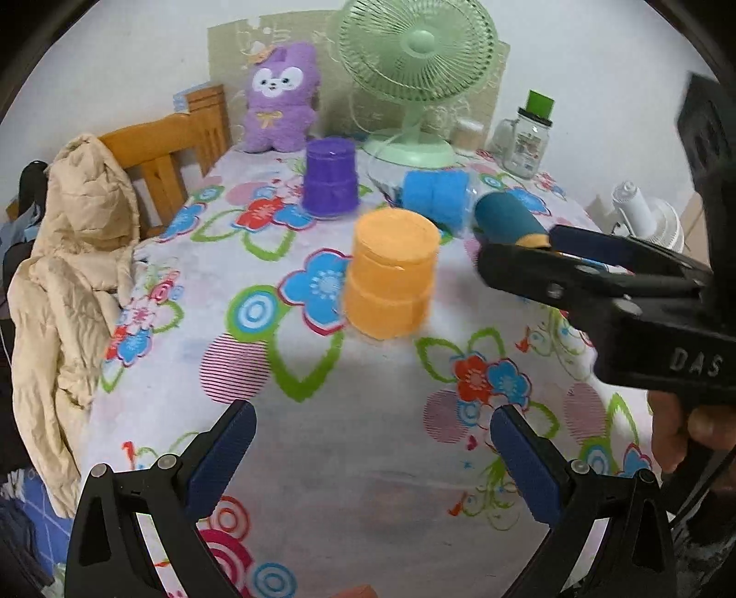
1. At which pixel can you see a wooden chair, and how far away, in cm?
(163, 136), 37 centimeters
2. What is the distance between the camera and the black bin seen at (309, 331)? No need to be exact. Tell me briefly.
I don't see the black bin anywhere in the frame.
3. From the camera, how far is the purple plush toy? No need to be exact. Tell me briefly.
The purple plush toy sits 34 centimeters from the camera.
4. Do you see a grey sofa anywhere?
No
